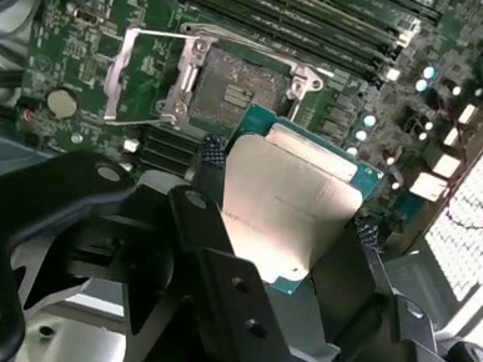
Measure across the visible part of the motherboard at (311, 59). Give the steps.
Actual span ≈ 30.4 cm
Edges: (29, 59), (478, 59)
Span in the image = 478 - 29 = 449 px
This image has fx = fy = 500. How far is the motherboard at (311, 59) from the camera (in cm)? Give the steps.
Depth = focal length × actual span / span in the image = 500 × 30.4 / 449 = 33.9 cm
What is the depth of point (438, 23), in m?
0.319
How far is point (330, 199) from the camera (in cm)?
14.7
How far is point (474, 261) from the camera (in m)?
0.304
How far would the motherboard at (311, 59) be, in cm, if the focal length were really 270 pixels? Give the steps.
Depth = focal length × actual span / span in the image = 270 × 30.4 / 449 = 18.3 cm
